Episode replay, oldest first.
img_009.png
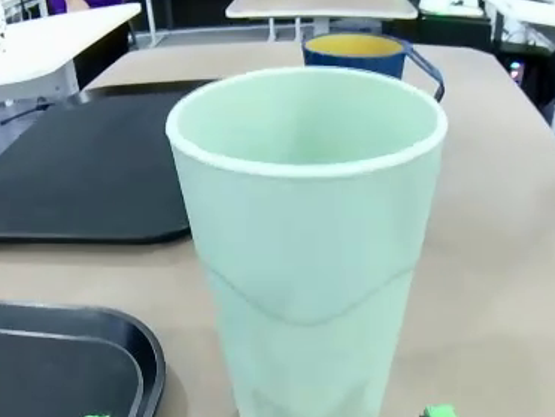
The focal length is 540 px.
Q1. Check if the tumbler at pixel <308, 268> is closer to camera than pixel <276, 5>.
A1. Yes.

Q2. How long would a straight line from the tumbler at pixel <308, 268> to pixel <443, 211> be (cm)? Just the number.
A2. 28.1

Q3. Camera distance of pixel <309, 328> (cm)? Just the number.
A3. 16.6

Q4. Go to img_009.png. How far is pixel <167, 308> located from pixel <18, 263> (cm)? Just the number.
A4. 13.9

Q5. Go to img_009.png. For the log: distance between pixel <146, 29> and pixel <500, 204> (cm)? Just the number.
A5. 440.3

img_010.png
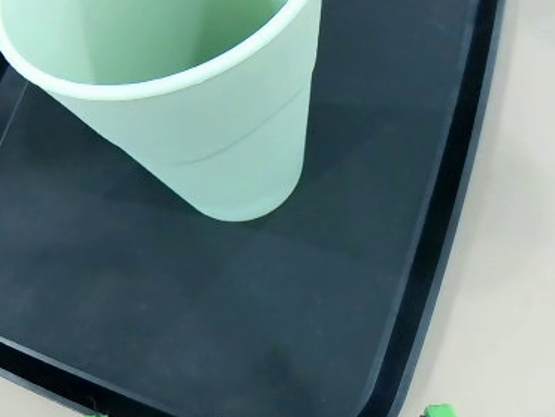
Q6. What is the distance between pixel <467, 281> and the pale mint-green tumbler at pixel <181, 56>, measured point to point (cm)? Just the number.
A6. 16.8

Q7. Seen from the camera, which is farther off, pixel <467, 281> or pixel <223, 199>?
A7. pixel <467, 281>

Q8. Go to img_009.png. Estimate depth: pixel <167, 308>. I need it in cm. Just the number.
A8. 32.3

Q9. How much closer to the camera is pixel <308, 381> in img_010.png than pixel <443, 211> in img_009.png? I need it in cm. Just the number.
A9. 16.3

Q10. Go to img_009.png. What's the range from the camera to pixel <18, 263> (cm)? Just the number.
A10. 37.4

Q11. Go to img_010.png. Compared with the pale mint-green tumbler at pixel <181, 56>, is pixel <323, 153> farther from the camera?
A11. Yes.

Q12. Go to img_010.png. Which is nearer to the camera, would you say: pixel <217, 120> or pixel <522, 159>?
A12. pixel <217, 120>

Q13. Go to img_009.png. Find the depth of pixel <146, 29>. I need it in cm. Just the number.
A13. 434.3

